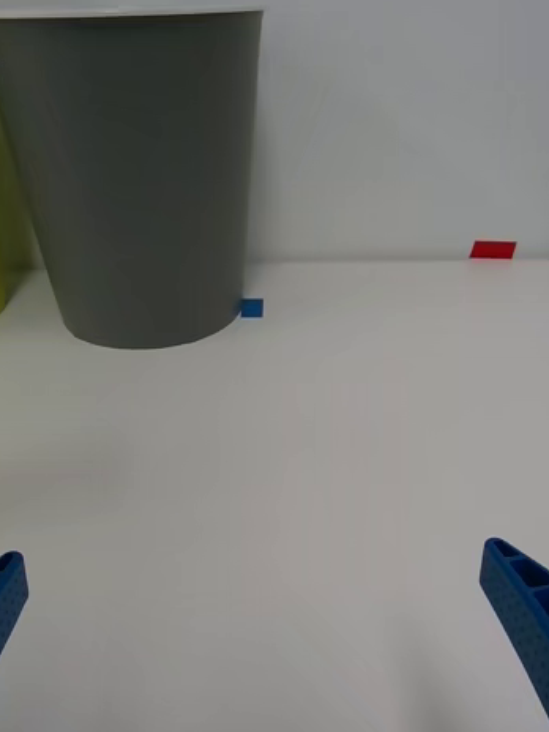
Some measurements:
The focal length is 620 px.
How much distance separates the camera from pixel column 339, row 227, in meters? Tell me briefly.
Depth: 0.623 m.
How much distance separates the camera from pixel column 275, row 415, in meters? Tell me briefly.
Depth: 0.409 m.
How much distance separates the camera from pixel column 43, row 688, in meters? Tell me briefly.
Depth: 0.241 m.
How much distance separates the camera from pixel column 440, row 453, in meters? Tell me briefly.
Depth: 0.375 m.
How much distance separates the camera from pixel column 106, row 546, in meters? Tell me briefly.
Depth: 0.307 m.
